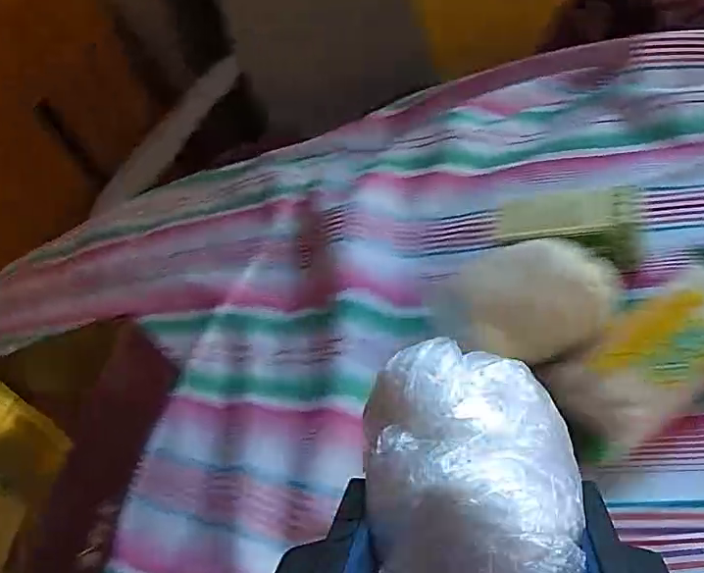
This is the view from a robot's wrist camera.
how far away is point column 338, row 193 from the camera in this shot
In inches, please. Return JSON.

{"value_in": 16.3}

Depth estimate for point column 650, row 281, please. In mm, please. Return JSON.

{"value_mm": 257}

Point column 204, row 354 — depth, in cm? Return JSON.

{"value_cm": 38.1}

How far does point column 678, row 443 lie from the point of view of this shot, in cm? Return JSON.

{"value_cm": 19.8}

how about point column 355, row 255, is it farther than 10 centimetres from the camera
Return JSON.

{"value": true}

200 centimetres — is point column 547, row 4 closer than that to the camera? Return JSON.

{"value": true}

